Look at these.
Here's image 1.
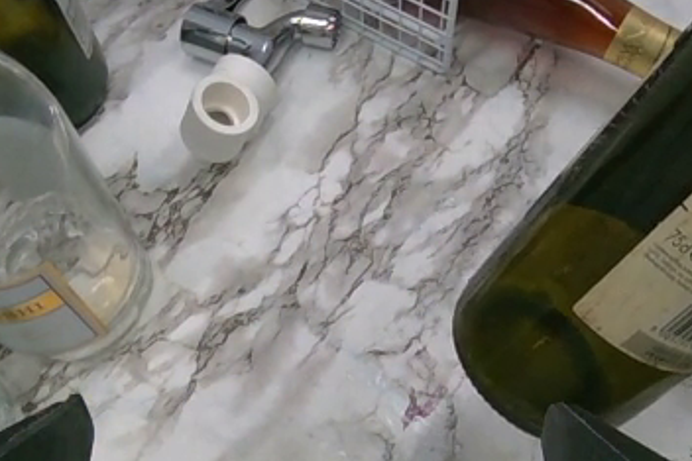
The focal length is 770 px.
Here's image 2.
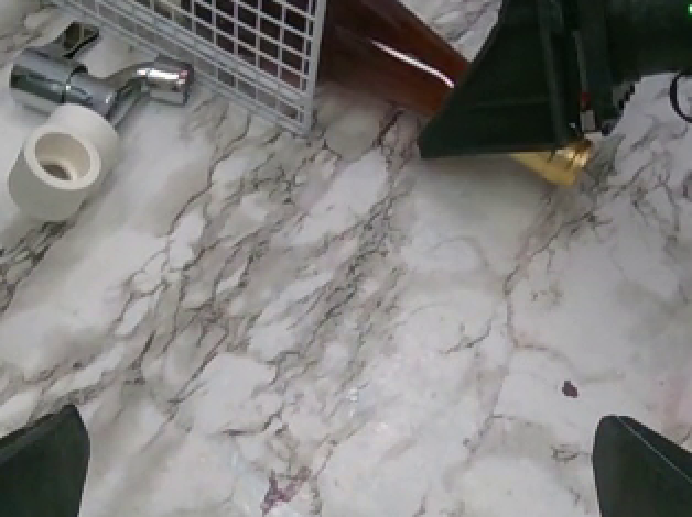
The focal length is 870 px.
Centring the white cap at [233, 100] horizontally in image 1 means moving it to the right.
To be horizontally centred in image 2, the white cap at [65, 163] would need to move right.
